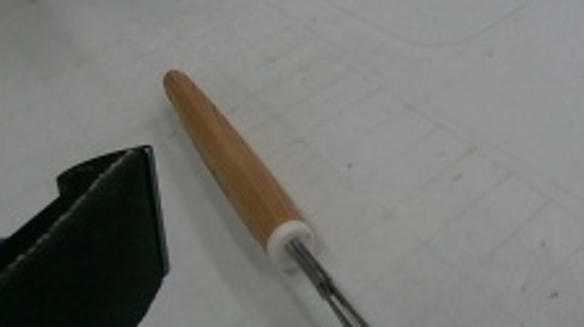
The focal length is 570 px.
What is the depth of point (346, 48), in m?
0.294
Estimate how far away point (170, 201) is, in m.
0.228
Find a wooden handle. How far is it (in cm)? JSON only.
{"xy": [263, 203], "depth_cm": 19.4}
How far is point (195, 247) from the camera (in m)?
0.211
